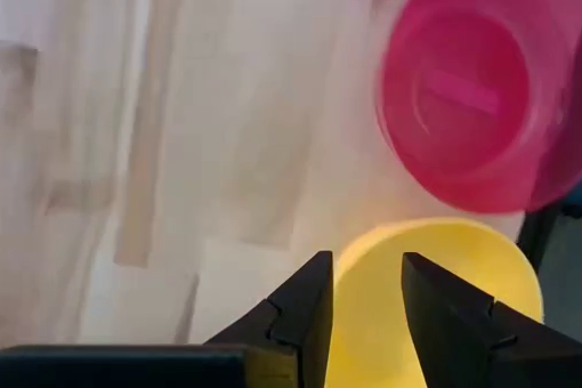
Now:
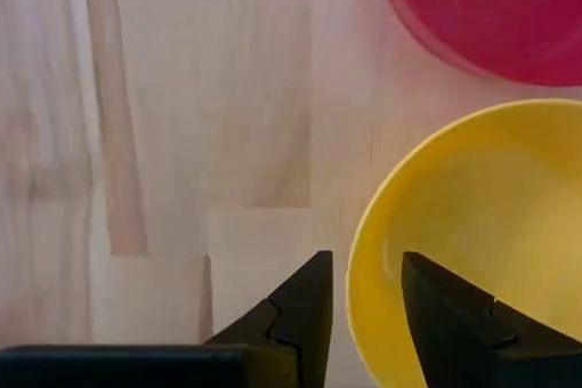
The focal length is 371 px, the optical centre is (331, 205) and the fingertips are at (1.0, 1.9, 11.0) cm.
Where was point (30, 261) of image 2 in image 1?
[36, 258]
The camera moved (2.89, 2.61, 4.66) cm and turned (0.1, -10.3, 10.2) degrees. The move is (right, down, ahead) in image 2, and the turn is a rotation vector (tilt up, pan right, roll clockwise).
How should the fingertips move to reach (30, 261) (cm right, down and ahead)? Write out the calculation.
Match in image 1: (36, 258)
Lens distortion: small
Corrected for the turn = (36, 258) rotated by (-0.1, 10.3, -10.2) degrees = (144, 293)
Parallax in x = 144 - 30 = 114 px
Pixels from centre = 144 - 331 = -187 px
Depth = (focal length * move right - pixels from centre * move ahead) / parallax = (371 * 2.89 - (-187) * 4.66) / 114 = (1072.19 - (-871.42)) / 114 = 1943.61 / 114 = 17.0 cm
Right of the camera ~ -14.0 cm
Down from the camera ~ 2.6 cm
From the fingertips = (right, down, depth) - fingertips = (-14.0, 2.6, 17.0) - (1.0, 1.9, 11.0) = (-15.0, 0.7, 6.0) cm
If I closed now, would that point be between the fingertips? no
